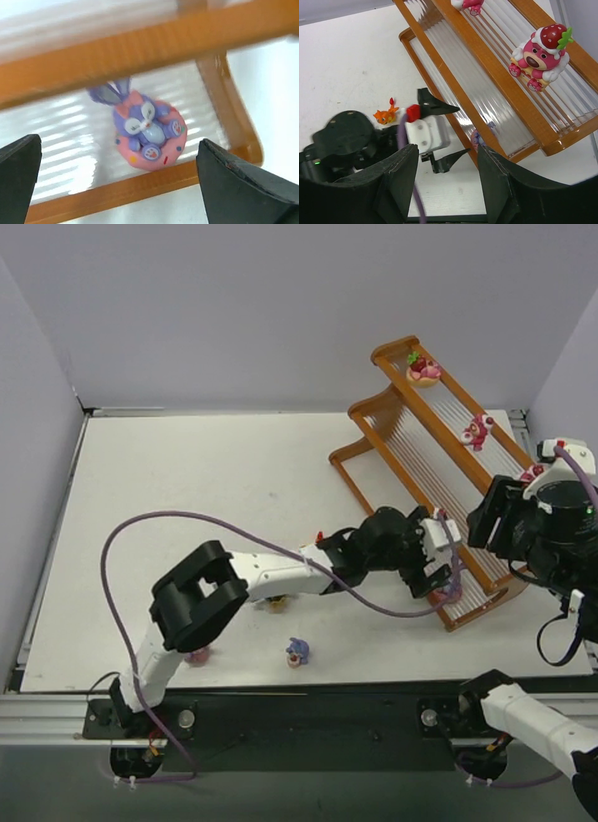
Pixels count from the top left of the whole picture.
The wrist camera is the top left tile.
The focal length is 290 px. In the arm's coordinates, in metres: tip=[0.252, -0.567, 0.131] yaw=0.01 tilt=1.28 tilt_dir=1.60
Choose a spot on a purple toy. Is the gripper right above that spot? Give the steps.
Purple toy: pixel (147, 128)
Going straight down, the gripper lands at: (129, 178)
Error right in the image ~ 0.016 m
Error up in the image ~ 0.036 m
Image right, in the arm's axes = (cos(yaw), sin(yaw)) = (cos(0.01), sin(0.01)) = (1.000, 0.010)
Image up, in the arm's axes = (-sin(yaw), cos(yaw)) = (-0.010, 1.000)
Move = error right * image right + error up * image up = 0.016 * (1.000, 0.010) + 0.036 * (-0.010, 1.000) = (0.016, 0.036) m
Goal = tip + move = (0.252, -0.567) + (0.016, 0.036) = (0.268, -0.531) m
Distance to move = sqrt(0.016**2 + 0.036**2) = 0.039 m
Lined up (within 0.02 m)? 0.039 >= 0.02, so no
